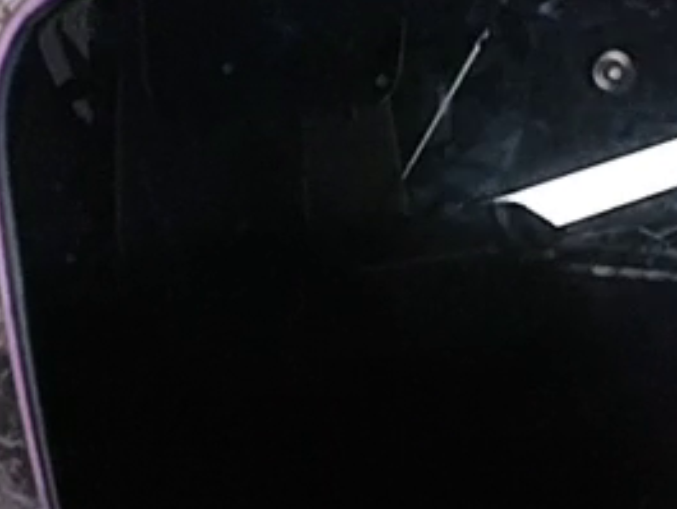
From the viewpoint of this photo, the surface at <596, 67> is 0.08 m away.
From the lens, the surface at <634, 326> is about 0.08 m away.
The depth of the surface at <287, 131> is 0.08 m.
